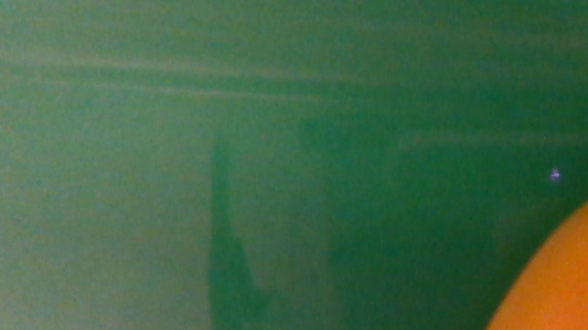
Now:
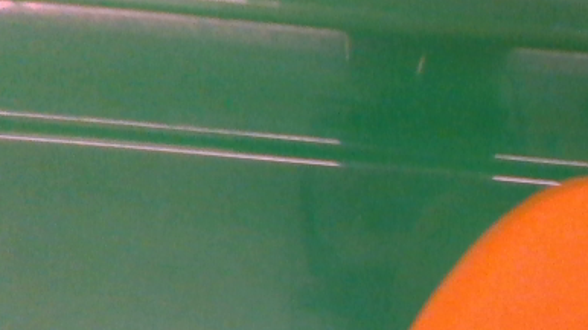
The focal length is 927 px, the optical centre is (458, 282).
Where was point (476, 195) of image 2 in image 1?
[556, 22]
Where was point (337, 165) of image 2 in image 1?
out of view
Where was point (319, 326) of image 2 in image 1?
[257, 278]
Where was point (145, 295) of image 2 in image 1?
out of view
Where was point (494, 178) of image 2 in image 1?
out of view
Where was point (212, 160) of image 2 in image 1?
out of view
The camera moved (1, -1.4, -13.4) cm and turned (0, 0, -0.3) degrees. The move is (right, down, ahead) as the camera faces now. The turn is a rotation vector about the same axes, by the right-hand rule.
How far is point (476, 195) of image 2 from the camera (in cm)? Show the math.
In image 1: (556, 22)
Lens distortion: small
Without the rotation = (556, 22) rotated by (0, 0, 0.3) degrees = (557, 23)
Shift in y = 23 − 195 = -172 px
Pixels from centre = 23 − 282 = -259 px
Depth = (focal length × move down − pixels from centre × move ahead) / shift = (927 × (-1.4) − (-259) × (-13.4)) / (-172) = (-1297.8 − 3470.6) / (-172) = -4768.4 / (-172) = 27.7 cm
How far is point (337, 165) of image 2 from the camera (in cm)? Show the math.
In image 1: out of view, so can't triangulate
Depth ≈ 27.7 cm
